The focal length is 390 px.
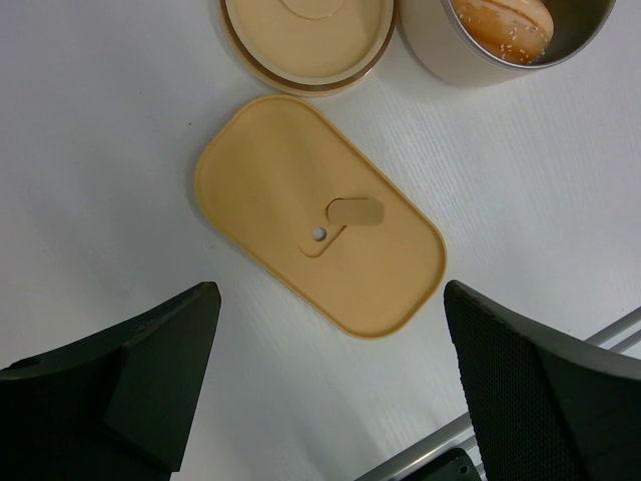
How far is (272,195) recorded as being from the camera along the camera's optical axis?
0.864ft

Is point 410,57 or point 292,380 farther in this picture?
point 292,380

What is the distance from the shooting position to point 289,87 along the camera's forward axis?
252mm

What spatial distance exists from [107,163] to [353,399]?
0.789 feet

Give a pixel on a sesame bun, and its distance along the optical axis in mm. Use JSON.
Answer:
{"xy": [501, 24], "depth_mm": 220}

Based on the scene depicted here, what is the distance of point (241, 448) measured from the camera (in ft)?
0.958

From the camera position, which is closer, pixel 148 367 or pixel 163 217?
pixel 148 367

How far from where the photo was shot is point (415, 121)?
10.90 inches

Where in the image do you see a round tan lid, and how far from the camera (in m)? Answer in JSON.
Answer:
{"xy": [305, 41], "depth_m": 0.247}

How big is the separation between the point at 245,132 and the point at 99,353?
0.643 feet

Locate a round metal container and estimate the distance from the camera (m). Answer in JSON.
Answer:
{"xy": [431, 51], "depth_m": 0.248}

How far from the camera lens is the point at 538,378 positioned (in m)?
0.082

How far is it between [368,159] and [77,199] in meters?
0.188

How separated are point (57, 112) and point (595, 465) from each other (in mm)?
290

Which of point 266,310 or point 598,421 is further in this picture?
point 266,310

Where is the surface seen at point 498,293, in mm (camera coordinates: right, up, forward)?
(139, -42, 313)

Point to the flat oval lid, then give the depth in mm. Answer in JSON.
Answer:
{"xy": [321, 214], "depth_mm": 271}

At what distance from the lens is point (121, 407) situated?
0.083 metres

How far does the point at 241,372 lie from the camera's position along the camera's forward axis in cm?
28.2

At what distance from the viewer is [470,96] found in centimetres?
28.2

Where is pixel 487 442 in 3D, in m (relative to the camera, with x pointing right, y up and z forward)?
(0.046, -0.057, 0.110)
